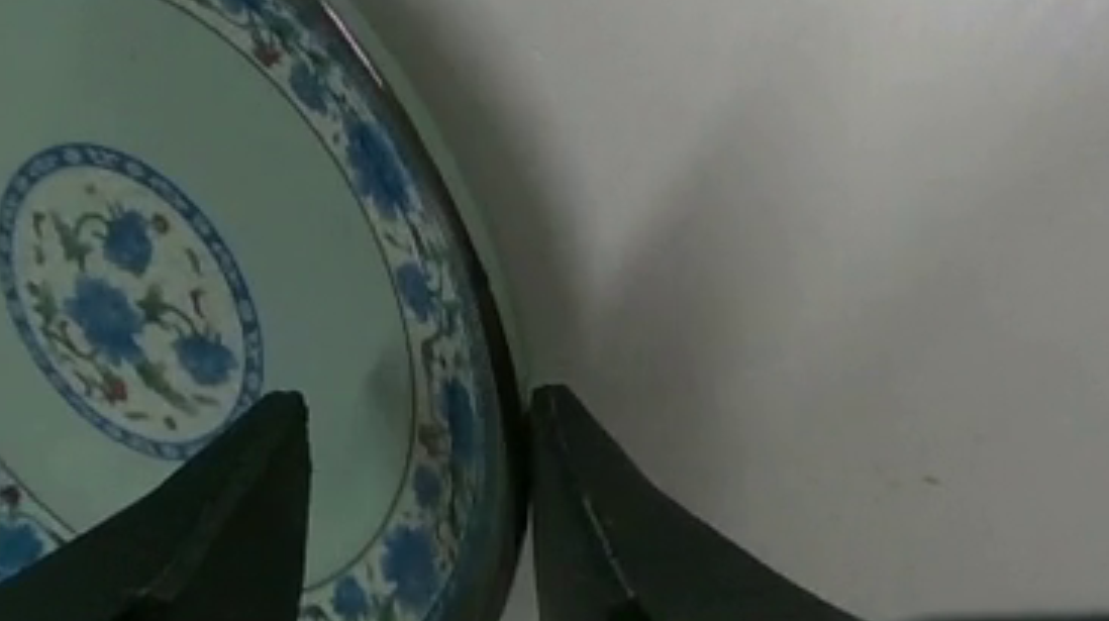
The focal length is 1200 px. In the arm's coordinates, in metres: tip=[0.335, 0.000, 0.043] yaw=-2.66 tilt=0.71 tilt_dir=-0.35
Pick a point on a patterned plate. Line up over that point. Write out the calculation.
Patterned plate: at (80, 186)
Spot straight below the gripper: (446, 389)
Gap right in the picture: about -0.063 m
Gap up in the picture: about 0.017 m
Picture right, in the arm's axes = (cos(yaw), sin(yaw)) = (cos(-2.66), sin(-2.66)) = (-0.886, -0.463)
Picture up, in the arm's axes = (-sin(yaw), cos(yaw)) = (0.463, -0.886)
Move = gap right * picture right + gap up * picture up = -0.063 * (-0.886, -0.463) + 0.017 * (0.463, -0.886) = (0.064, 0.014) m
New position = tip + move = (0.335, 0.000) + (0.064, 0.014) = (0.399, 0.014) m
Distance to move = sqrt(0.064^2 + 0.014^2) = 0.066 m
Lined up before the move (within 0.02 m)? 0.066 >= 0.02, so no
